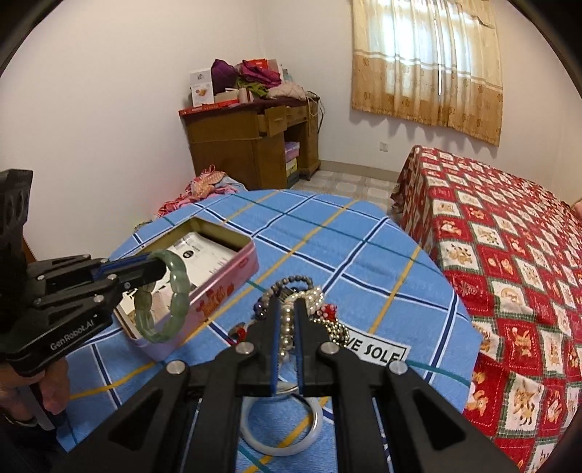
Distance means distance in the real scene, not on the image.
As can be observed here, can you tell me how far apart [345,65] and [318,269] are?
2.113 meters

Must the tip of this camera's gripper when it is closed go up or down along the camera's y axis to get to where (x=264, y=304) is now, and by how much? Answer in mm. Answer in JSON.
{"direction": "down", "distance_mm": 24}

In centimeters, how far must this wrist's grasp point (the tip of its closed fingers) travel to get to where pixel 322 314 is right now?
11.1

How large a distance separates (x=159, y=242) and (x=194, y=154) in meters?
1.304

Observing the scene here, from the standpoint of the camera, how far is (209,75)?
3.308 ft

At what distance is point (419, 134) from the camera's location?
5.191 feet

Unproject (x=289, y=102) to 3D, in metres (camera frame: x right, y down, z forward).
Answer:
(0.039, -1.002, 1.303)

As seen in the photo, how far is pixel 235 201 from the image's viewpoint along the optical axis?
46.7 centimetres

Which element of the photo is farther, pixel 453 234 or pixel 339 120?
pixel 339 120

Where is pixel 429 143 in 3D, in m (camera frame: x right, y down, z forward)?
(1.351, -0.975, 1.585)

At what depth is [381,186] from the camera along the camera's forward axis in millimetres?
1904

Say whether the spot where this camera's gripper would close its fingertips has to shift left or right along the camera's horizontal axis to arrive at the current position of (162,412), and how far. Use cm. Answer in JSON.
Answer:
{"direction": "left", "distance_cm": 3.4}

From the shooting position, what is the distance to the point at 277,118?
1.157m

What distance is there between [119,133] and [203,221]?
106.9 centimetres

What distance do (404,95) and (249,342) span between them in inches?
84.60

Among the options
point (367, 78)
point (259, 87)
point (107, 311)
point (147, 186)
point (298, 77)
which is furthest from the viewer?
point (298, 77)

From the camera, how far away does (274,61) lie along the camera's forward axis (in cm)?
141.4

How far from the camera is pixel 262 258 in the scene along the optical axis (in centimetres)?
32.9

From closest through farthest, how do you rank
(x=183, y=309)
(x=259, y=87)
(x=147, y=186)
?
1. (x=183, y=309)
2. (x=147, y=186)
3. (x=259, y=87)

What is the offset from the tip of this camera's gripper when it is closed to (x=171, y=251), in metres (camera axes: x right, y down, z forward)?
(-0.086, -0.034, 0.024)

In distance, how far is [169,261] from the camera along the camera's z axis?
0.481 ft

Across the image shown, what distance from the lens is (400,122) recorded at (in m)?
1.605

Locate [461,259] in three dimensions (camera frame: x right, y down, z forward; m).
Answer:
(0.310, 0.020, 0.300)

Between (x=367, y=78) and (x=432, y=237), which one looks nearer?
(x=432, y=237)

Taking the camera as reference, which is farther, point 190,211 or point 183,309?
point 190,211

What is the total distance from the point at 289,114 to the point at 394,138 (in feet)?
3.464

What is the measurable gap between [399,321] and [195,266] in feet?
0.944
